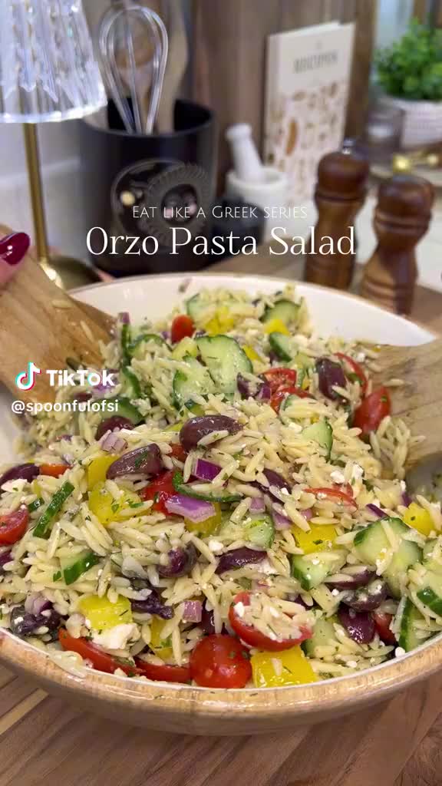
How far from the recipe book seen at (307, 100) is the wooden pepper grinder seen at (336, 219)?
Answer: 33.8 centimetres
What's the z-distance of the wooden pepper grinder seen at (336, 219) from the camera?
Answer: 104.9 centimetres
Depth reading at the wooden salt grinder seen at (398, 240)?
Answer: 100.3 centimetres
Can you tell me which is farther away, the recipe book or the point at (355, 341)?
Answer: the recipe book
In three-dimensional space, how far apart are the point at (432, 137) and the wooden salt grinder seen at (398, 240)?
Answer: 55.6 centimetres
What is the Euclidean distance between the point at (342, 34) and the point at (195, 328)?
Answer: 61.3 centimetres
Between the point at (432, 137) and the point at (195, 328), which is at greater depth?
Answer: the point at (432, 137)
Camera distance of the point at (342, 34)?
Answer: 134.4 centimetres
